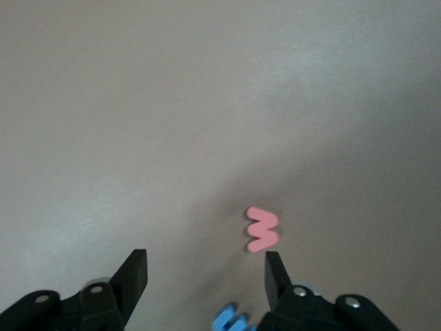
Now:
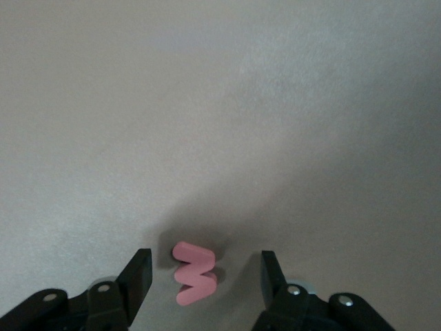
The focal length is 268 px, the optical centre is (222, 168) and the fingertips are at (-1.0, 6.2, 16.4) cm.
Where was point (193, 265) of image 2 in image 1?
[262, 222]
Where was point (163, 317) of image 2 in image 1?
[235, 262]
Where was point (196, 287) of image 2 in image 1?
[263, 238]
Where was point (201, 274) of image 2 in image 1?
[267, 229]
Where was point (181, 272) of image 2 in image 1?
[252, 227]
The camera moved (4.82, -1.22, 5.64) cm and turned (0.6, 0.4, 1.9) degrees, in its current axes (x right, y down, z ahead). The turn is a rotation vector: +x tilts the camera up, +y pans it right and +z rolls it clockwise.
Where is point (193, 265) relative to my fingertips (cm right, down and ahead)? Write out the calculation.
Match in image 1: (262, 222)
Lens distortion: small
Without the rotation = (262, 222) rotated by (-0.6, -0.4, -1.9) degrees = (262, 224)
Disparity in x = 262 − 193 = 69 px
Pixels from centre = 262 − 222 = 40 px
Depth = (focal length × move right − pixels from centre × move ahead) ÷ disparity = (268 × 4.82 − 40 × 5.64) ÷ 69 = (1291.76 − 225.6) ÷ 69 = 1066.16 ÷ 69 = 15.5 cm
Right of the camera = (x − centre x) × depth ÷ focal length = (193 − 222) × 15.5 ÷ 268 = -1.7 cm
Down from the camera = (y − centre y) × depth ÷ focal length = (265 − 168) × 15.5 ÷ 268 = 5.6 cm
Offset = (right, down, depth) − fingertips = (-1.7, 5.6, 15.5) − (-1.0, 6.2, 16.4) = (-0.7, -0.6, -0.9) cm
Would closing now pinch that exact spot? yes
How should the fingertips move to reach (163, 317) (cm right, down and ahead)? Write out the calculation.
Match in image 1: (235, 262)
Lens distortion: small
Without the rotation = (235, 262) rotated by (-0.6, -0.4, -1.9) degrees = (236, 265)
Disparity in x = 236 − 163 = 73 px
Pixels from centre = 236 − 222 = 14 px
Depth = (focal length × move right − pixels from centre × move ahead) ÷ disparity = (268 × 4.82 − 14 × 5.64) ÷ 73 = (1291.76 − 78.96) ÷ 73 = 1212.8 ÷ 73 = 16.6 cm
Right of the camera = (x − centre x) × depth ÷ focal length = (163 − 222) × 16.6 ÷ 268 = -3.7 cm
Down from the camera = (y − centre y) × depth ÷ focal length = (317 − 168) × 16.6 ÷ 268 = 9.2 cm
Offset = (right, down, depth) − fingertips = (-3.7, 9.2, 16.6) − (-1.0, 6.2, 16.4) = (-2.7, 3.0, 0.2) cm
Would closing now pinch that exact spot? no
